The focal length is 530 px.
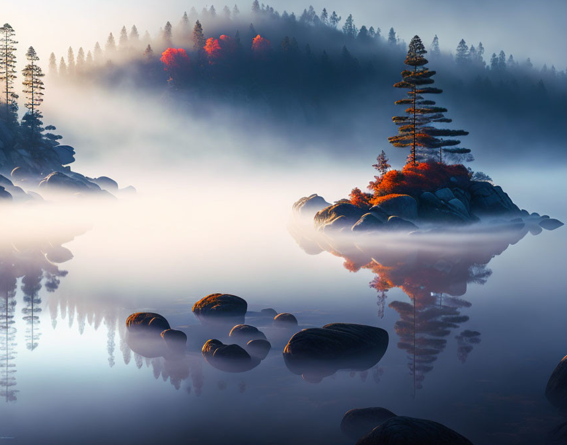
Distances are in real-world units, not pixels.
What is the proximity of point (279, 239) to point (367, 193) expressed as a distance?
13.6 meters

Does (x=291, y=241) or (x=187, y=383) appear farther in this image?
(x=291, y=241)

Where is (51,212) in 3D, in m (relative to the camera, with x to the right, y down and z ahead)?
(-25.17, -1.04, 57.66)

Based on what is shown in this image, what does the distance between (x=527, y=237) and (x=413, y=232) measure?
8.83 m

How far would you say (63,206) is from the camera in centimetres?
6605

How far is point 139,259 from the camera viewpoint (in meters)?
30.1

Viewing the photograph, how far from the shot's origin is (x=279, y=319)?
16.5 m

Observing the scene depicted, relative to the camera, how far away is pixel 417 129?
53.3m

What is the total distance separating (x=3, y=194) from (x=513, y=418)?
59.4m

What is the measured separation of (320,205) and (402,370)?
4451 centimetres

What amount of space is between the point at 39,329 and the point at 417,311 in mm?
12084

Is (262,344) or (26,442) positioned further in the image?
(262,344)

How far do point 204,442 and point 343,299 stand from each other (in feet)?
38.0

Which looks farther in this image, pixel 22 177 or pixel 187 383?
pixel 22 177

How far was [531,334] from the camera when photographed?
15.5 m

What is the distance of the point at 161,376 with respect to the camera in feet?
40.4

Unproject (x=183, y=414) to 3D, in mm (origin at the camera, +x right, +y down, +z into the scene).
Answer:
(-1943, 3740, 10317)

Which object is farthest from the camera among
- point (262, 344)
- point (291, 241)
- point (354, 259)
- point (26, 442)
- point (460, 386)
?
point (291, 241)

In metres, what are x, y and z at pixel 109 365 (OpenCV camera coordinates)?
(-4.28, 3.52, 13.06)

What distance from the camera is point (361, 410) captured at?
981 centimetres

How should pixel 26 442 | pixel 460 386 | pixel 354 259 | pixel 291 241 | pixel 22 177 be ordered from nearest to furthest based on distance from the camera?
pixel 26 442, pixel 460 386, pixel 354 259, pixel 291 241, pixel 22 177

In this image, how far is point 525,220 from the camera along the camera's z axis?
2128 inches

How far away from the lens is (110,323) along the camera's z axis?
1679 cm
